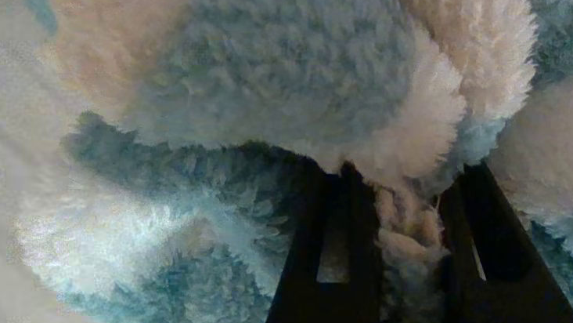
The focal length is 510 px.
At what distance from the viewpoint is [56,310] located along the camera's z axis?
0.21m

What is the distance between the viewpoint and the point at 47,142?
19.1 centimetres

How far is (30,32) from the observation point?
0.584 ft

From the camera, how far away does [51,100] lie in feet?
0.61

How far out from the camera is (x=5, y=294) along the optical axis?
8.23 inches

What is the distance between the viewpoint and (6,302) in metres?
0.21
